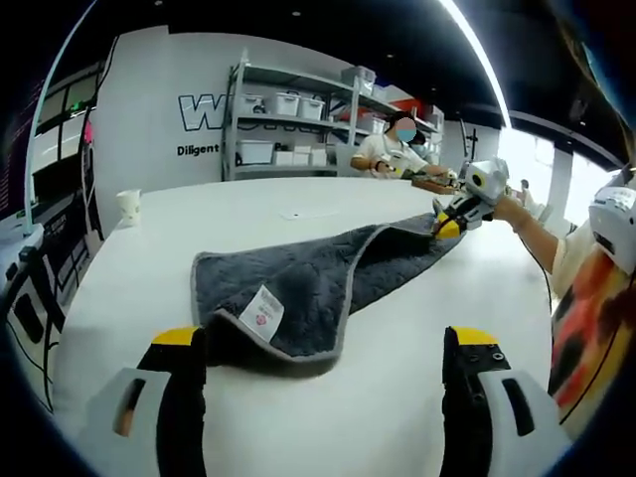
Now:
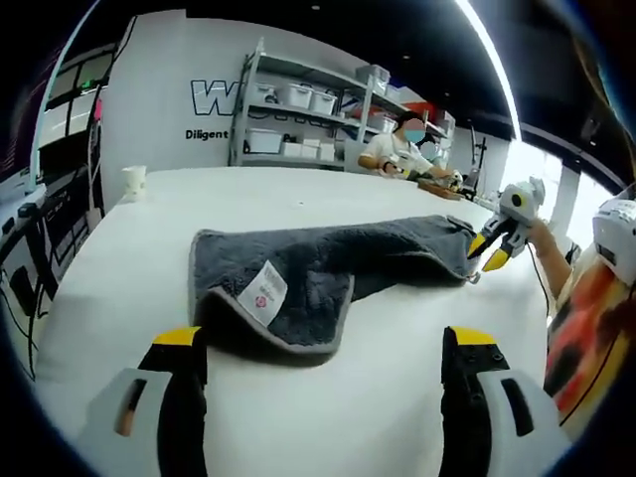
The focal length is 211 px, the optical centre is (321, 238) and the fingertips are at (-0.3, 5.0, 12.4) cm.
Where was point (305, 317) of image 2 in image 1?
[305, 330]
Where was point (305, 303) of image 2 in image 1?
[304, 316]
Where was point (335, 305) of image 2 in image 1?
[334, 315]
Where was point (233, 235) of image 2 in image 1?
[230, 255]
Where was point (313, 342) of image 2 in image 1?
[315, 352]
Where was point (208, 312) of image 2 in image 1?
[212, 333]
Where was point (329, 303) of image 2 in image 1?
[327, 314]
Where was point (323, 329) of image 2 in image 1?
[323, 339]
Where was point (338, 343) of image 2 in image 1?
[339, 350]
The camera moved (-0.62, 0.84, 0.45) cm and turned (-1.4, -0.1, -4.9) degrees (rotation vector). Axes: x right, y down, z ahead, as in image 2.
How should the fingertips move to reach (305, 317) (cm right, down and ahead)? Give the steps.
Match in image 1: (305, 330)
Lens distortion: small
Corrected for the turn = (305, 330) rotated by (1.4, 0.1, 4.9) degrees = (298, 322)
Parallax in x = 298 − 305 = -7 px, too small to triangulate
Depth ≈ 17.2 cm
Right of the camera ≈ -1.4 cm
Down from the camera ≈ 6.8 cm
From the fingertips = (right, down, depth) − fingertips = (-1.4, 6.8, 17.2) − (-0.3, 5.0, 12.4) = (-1.1, 1.8, 4.8) cm
If I closed now, would that point be between the fingertips? no
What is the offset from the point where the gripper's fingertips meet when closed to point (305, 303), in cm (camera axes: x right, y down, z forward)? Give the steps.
Match in image 1: (304, 316)
Lens distortion: small
Corrected for the turn = (304, 316) rotated by (1.4, 0.1, 4.9) degrees = (298, 308)
Parallax in x = 298 − 305 = -7 px, too small to triangulate
Depth ≈ 18.3 cm
Right of the camera ≈ -1.4 cm
Down from the camera ≈ 5.9 cm
From the fingertips = (right, down, depth) − fingertips = (-1.4, 5.9, 18.3) − (-0.3, 5.0, 12.4) = (-1.1, 0.9, 5.9) cm
If I closed now, would that point be between the fingertips? no
